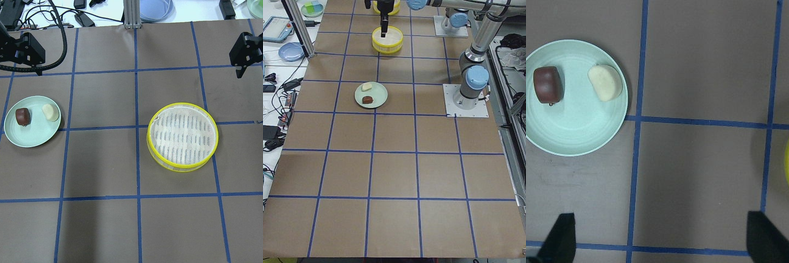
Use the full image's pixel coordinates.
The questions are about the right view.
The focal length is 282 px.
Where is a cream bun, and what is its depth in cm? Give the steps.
Location: (605, 83)
Opposite edges: (598, 64), (614, 99)
Size in the image = √((614 - 598)² + (99 - 64)²) = 38 px
Real size ≈ 6.3 cm
Depth = focal length · real size / size in the image = 282 · 6.3 / 38 = 46.8 cm
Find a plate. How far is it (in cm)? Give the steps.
Location: (569, 132)
Opposite edges: (569, 40), (569, 156)
Size in the image = 156 - 40 = 116 px
Real size ≈ 20.1 cm
Depth = focal length · real size / size in the image = 282 · 20.1 / 116 = 48.9 cm
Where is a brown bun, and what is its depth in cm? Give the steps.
Location: (548, 84)
Opposite edges: (544, 66), (552, 105)
Size in the image = √((552 - 544)² + (105 - 66)²) = 40 px
Real size ≈ 6.7 cm
Depth = focal length · real size / size in the image = 282 · 6.7 / 40 = 47.2 cm
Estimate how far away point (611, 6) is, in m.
0.51
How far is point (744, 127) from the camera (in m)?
0.52
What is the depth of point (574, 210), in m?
0.52
